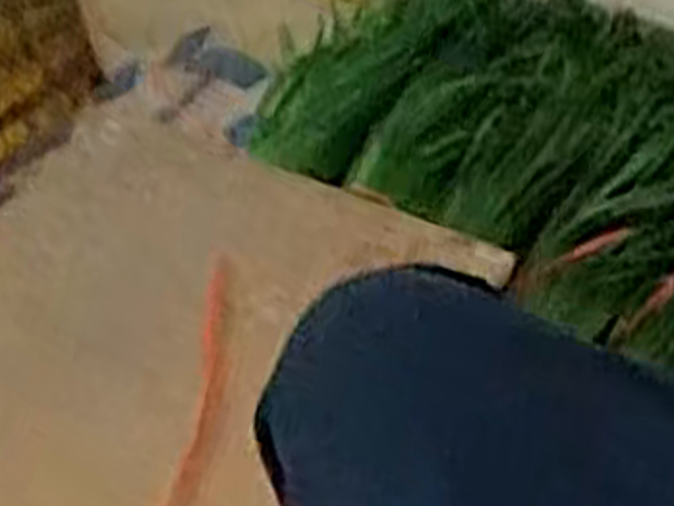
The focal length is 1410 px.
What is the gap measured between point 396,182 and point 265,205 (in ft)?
1.240

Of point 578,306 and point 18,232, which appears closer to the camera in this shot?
point 18,232

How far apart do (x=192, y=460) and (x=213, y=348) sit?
79 millimetres

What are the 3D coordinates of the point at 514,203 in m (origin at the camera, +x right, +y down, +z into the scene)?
(0.150, -0.041, 1.192)

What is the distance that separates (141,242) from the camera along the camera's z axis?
83.3 cm

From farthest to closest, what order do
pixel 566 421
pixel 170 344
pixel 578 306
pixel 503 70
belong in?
pixel 503 70 > pixel 578 306 > pixel 170 344 > pixel 566 421

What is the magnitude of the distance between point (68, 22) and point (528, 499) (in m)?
0.947

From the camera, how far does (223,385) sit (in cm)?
76.0

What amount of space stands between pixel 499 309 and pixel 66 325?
1.106 ft

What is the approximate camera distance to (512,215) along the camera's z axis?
1.202m

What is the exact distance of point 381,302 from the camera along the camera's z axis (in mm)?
544

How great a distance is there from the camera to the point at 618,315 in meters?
1.021

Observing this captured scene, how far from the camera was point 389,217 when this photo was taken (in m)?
0.858

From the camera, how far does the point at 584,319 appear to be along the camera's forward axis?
1.035 meters

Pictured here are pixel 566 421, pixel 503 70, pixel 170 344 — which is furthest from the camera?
pixel 503 70

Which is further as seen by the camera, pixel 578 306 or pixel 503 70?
pixel 503 70

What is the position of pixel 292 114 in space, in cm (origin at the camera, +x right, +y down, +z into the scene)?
(-3.5, -10.9, 112.1)

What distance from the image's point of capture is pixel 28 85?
1.321 meters

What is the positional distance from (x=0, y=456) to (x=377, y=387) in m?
0.278

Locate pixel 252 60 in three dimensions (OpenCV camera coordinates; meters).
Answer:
(-0.086, -0.195, 1.441)

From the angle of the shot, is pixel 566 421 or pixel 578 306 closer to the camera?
pixel 566 421

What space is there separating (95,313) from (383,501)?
0.330 meters

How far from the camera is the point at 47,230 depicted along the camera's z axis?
33.44 inches
